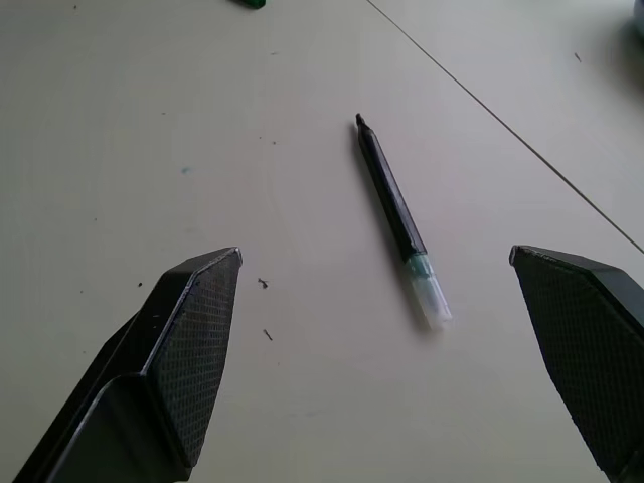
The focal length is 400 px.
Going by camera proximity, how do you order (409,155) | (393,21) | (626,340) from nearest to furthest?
1. (626,340)
2. (409,155)
3. (393,21)

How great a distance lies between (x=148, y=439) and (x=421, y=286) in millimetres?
136

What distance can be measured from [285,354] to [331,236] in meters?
0.062

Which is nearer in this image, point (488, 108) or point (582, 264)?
point (582, 264)

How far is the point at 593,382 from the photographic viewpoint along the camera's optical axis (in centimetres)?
7.0

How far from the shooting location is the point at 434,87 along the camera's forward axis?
0.276 meters

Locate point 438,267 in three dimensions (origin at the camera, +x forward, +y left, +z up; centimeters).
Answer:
(18.4, -5.6, -1.2)

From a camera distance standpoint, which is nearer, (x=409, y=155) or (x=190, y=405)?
(x=190, y=405)

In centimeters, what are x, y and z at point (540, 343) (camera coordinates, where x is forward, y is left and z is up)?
(9.0, -5.1, -2.3)

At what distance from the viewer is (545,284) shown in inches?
3.42

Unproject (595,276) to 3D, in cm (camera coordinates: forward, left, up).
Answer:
(7.2, -5.1, -0.6)

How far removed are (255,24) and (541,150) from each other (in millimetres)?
221

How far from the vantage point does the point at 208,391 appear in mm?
77

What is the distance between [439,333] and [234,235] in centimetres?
9.8

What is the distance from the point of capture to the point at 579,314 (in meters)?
0.074

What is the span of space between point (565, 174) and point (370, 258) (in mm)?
144

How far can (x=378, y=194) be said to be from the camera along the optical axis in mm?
207

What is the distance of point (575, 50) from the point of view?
1.035 ft

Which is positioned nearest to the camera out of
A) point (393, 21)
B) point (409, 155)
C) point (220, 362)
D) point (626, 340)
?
point (626, 340)

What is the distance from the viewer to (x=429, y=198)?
8.29 inches

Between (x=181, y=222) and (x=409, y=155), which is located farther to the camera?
(x=409, y=155)

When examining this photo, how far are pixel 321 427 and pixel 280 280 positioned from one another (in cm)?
6.1

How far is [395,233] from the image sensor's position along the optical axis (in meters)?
0.192
